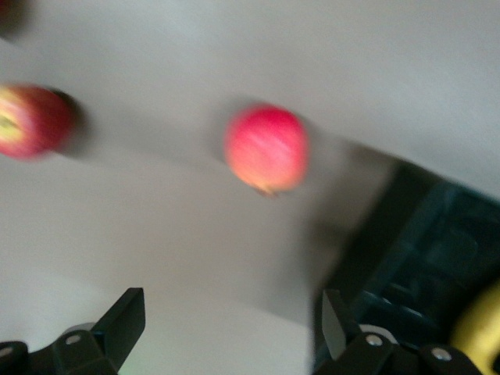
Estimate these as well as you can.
Operator: Compared with panning right, does panning the camera left carry more or less chance of the banana at (476, 332) blocking the middle of the view?
Robot: less
Operator: To move the banana at (476, 332) onto the spot of the apple at (35, 116) by the shortest path, which way does it go in the image, right or left?
Robot: left
